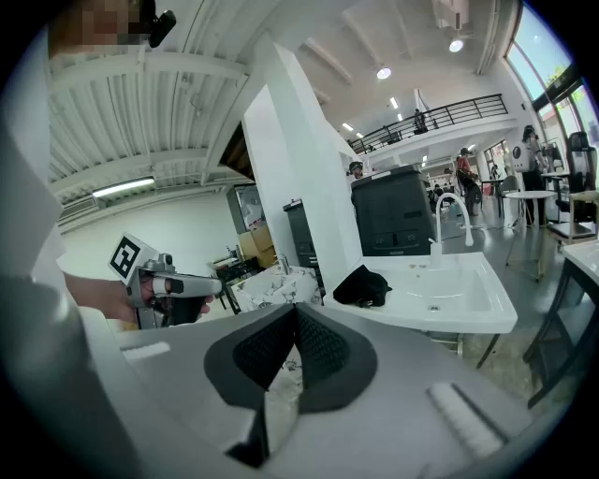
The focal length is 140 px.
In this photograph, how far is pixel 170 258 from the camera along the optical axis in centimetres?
21.0

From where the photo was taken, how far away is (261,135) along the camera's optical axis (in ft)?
5.45

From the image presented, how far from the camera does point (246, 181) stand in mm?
3648

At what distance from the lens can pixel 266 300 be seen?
0.71m

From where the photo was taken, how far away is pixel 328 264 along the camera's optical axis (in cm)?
89.2

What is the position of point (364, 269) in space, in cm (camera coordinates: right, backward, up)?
(38.3, -74.0, -18.9)

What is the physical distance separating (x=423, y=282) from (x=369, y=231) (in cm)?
56.5

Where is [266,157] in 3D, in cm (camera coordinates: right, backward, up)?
(-39.7, -169.7, 103.5)

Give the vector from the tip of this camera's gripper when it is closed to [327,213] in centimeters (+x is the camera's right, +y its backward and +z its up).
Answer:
(18.3, -69.0, 18.3)

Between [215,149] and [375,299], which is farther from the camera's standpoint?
[215,149]

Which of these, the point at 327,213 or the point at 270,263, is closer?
the point at 327,213

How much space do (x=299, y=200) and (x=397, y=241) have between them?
2.987 feet

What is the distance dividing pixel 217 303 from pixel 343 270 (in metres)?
2.60

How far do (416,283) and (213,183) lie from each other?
168.10 inches

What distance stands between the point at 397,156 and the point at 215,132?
5.79m

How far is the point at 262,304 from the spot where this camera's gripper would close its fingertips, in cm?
68.6

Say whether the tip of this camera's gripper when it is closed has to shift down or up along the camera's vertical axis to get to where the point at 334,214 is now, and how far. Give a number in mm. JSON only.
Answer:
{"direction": "up", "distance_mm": 173}

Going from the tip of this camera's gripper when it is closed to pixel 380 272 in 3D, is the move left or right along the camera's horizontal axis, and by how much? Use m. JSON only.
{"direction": "right", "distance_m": 0.486}

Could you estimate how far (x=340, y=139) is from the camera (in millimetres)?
2955

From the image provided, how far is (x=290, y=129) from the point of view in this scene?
30.82 inches

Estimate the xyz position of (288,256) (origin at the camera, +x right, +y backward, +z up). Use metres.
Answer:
(-0.099, -1.773, -0.259)

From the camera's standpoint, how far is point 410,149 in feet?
12.52

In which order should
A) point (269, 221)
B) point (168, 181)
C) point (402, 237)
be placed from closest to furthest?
point (402, 237) < point (269, 221) < point (168, 181)

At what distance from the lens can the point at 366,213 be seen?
103.2 centimetres

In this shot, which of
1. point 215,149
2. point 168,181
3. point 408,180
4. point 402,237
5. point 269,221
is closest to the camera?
point 408,180

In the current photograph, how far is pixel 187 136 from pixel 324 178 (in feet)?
8.40

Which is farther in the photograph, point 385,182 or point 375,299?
point 385,182
